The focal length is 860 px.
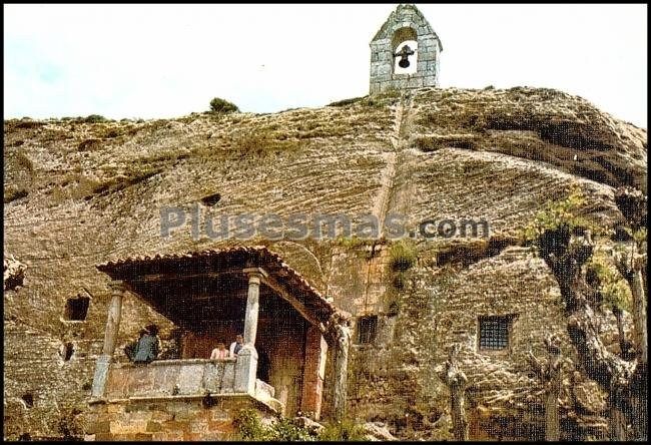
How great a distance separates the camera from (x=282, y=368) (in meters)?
18.4

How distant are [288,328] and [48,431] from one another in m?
6.51

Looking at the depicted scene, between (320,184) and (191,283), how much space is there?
22.5 feet

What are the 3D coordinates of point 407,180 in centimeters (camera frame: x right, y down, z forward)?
(213, -109, 2248)

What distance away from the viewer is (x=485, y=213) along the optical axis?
20859 mm

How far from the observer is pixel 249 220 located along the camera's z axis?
2288 cm

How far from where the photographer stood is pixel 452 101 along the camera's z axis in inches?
985

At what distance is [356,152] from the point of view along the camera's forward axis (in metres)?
23.9

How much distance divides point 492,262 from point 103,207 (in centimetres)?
1209

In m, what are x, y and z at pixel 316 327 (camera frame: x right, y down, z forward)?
(-0.18, 2.24, 18.45)

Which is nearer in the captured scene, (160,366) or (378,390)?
(160,366)

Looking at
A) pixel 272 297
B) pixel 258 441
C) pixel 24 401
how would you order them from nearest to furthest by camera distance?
1. pixel 258 441
2. pixel 272 297
3. pixel 24 401

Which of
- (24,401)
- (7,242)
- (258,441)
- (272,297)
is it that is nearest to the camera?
(258,441)

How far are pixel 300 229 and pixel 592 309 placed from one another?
8.75 m

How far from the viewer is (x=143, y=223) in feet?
80.4

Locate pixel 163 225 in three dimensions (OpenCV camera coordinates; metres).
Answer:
(-4.52, 0.07, 24.08)

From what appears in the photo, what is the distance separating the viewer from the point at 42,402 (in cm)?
2123

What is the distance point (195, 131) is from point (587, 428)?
15607mm

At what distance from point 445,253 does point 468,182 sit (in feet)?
8.02

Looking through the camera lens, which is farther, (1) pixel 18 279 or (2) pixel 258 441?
(1) pixel 18 279

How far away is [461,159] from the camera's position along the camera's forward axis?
22.5m

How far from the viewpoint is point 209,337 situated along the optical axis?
1923cm

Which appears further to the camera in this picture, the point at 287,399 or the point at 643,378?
the point at 287,399
